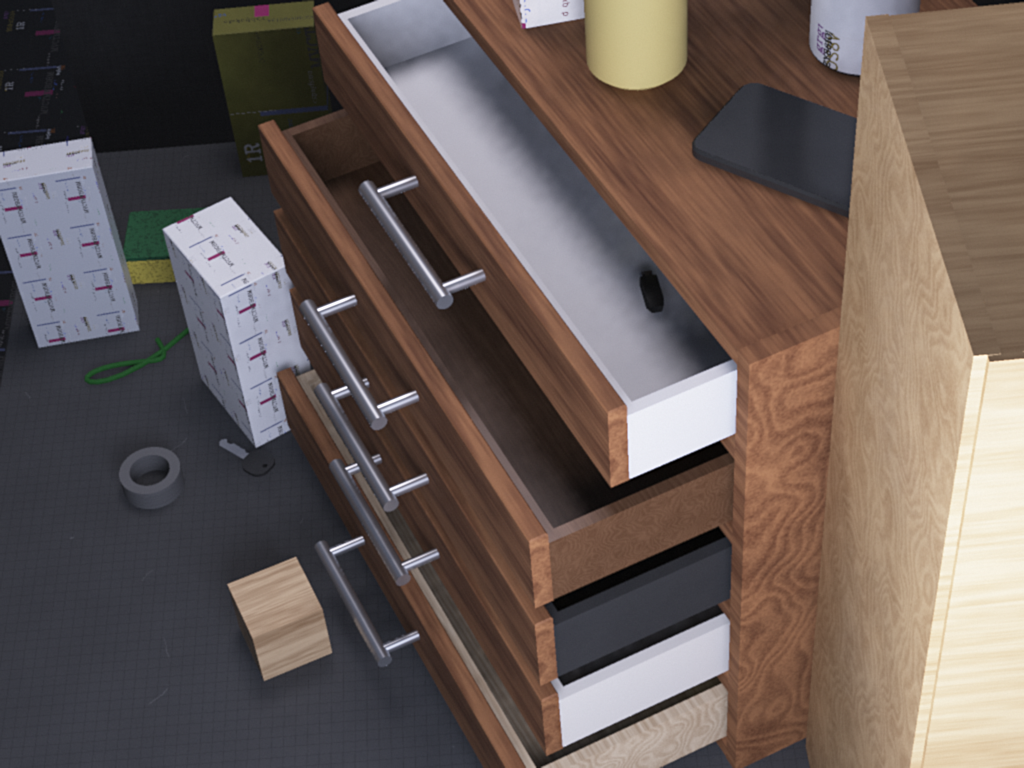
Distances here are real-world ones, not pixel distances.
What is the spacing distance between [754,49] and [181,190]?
73.0 cm

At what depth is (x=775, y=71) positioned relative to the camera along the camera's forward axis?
125.8 centimetres

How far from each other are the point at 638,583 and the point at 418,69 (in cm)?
40.9

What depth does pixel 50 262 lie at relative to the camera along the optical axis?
64.99 inches

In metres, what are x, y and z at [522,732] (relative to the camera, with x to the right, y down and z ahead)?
(0.007, 0.244, 1.410)

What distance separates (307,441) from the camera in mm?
1560

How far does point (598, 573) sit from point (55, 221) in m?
0.644

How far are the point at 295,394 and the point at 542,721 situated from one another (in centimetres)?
39.4

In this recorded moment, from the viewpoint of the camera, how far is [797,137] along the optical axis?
3.945ft

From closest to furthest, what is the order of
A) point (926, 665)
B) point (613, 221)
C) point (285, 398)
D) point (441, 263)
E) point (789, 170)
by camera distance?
point (926, 665) < point (789, 170) < point (613, 221) < point (441, 263) < point (285, 398)

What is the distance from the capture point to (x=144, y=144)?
7.201ft

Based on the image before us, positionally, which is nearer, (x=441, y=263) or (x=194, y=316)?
(x=441, y=263)

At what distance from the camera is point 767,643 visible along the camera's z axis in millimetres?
1299

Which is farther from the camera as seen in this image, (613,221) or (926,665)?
(613,221)

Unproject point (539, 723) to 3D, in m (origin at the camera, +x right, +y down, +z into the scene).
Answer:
(0.018, 0.217, 1.287)

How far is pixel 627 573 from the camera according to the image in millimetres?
1298

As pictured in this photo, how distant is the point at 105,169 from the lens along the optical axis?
1.870 meters
